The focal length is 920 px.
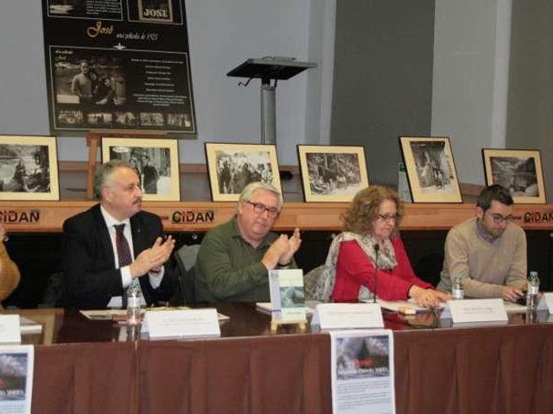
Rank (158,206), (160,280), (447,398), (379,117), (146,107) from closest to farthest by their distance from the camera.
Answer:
(447,398) → (160,280) → (158,206) → (146,107) → (379,117)

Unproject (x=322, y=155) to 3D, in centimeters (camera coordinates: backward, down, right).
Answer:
(-510, -29, 25)

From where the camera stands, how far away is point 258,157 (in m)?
4.92

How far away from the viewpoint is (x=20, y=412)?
7.94 ft

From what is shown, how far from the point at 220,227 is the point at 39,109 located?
5.91 m

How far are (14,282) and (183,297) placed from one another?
0.73 metres

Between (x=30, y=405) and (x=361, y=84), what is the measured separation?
6955 millimetres

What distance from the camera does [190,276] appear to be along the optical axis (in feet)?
12.6

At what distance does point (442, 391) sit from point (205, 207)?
2.09 metres

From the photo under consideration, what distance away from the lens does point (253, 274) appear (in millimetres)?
3452

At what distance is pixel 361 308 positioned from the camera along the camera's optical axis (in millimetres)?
2990

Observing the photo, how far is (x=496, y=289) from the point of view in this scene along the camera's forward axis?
12.9 ft

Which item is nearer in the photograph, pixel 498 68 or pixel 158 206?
pixel 158 206

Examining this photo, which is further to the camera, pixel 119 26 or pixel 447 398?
pixel 119 26

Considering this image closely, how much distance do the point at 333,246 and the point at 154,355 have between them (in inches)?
55.1

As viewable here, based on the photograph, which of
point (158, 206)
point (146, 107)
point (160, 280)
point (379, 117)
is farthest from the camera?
point (379, 117)

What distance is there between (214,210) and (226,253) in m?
1.17

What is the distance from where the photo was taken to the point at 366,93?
8920 millimetres

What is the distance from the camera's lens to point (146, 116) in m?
5.60

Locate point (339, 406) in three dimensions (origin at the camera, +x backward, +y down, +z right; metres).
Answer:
(-2.84, 0.62, 0.20)

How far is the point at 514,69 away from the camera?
20.9 feet

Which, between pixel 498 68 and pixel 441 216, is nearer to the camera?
pixel 441 216

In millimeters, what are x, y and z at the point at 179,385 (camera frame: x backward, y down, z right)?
(-2656, 519, -281)
